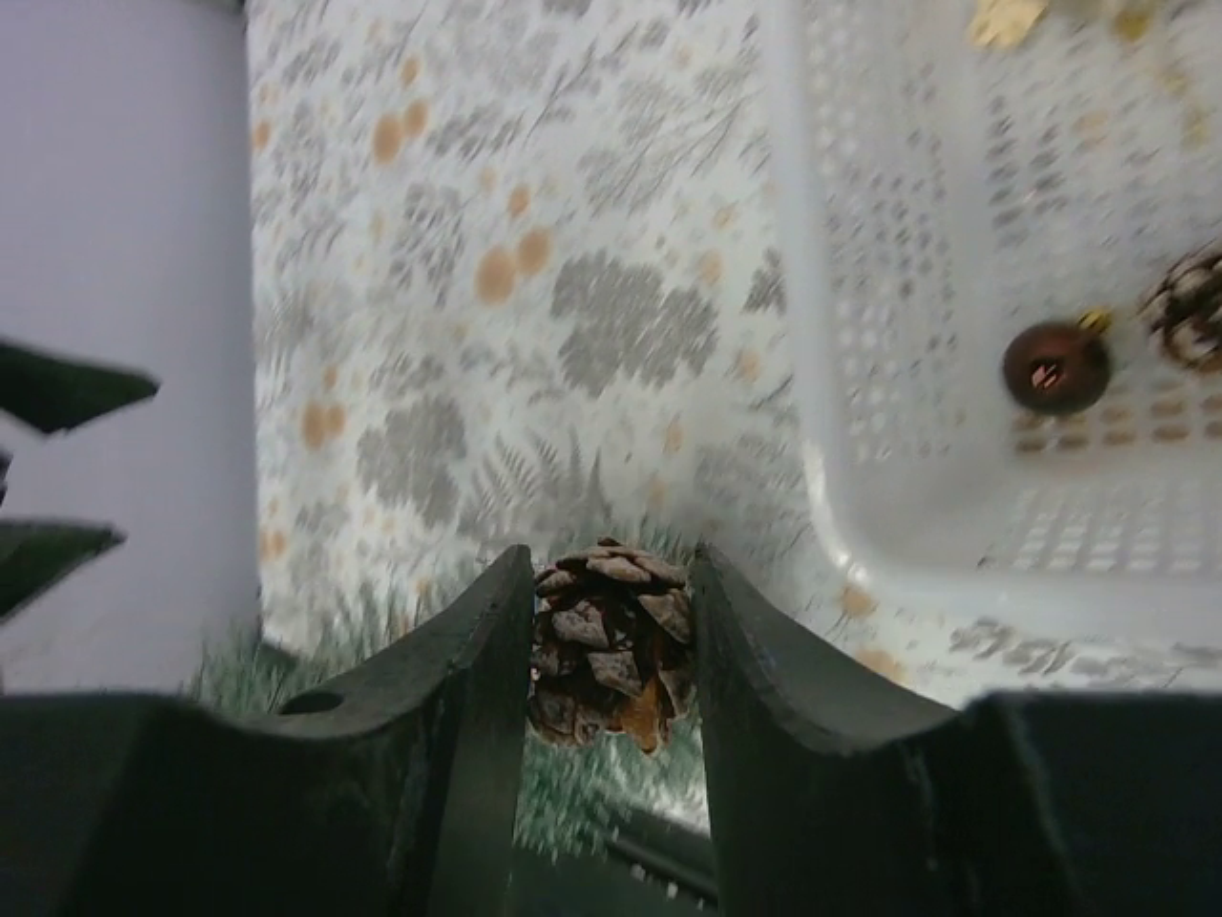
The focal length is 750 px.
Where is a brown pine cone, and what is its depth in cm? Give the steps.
Location: (613, 658)
Edges: (608, 729), (622, 545)
Span in pixels = sqrt((622 - 608)**2 + (729 - 545)**2) = 185 px
Actual span ~ 3.3 cm
Depth = focal length * actual span / span in pixels = 750 * 3.3 / 185 = 13.4 cm
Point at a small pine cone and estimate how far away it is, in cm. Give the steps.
Location: (1180, 310)
Edges: (1180, 260), (1180, 365)
Span in pixels = 365 - 260 = 105 px
Actual span ~ 3.5 cm
Depth = focal length * actual span / span in pixels = 750 * 3.5 / 105 = 25.0 cm
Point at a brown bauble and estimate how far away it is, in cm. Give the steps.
Location: (1058, 363)
Edges: (1057, 321), (1057, 415)
Span in pixels = 415 - 321 = 94 px
Actual span ~ 3.5 cm
Depth = focal length * actual span / span in pixels = 750 * 3.5 / 94 = 27.9 cm
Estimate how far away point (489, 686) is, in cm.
8.2
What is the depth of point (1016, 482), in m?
0.309
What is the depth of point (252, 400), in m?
0.850
